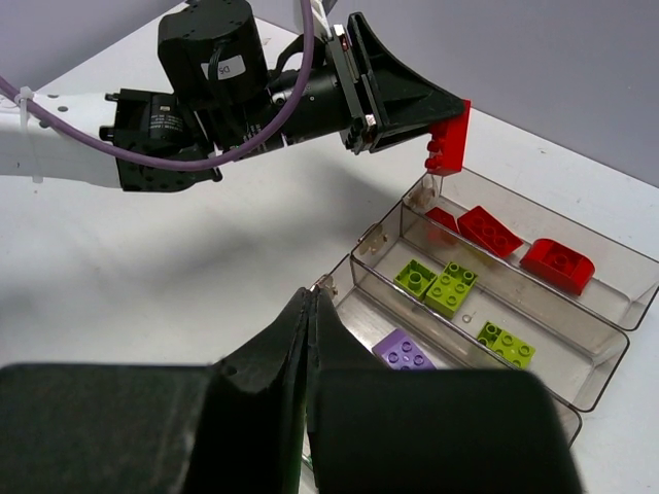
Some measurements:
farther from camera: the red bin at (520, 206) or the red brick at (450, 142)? the red bin
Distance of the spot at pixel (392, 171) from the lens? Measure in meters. roughly 0.515 m
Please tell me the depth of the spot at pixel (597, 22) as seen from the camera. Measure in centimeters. roughly 39.0 cm
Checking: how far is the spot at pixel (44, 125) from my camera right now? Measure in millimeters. roughly 294 mm
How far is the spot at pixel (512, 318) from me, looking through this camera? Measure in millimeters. roughly 395 mm
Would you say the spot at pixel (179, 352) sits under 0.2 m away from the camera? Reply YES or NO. NO
